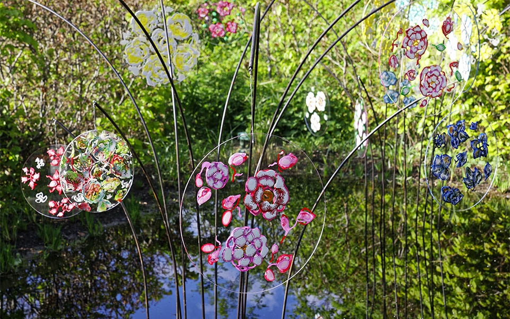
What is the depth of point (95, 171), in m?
1.754
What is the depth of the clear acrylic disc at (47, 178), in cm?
202.0
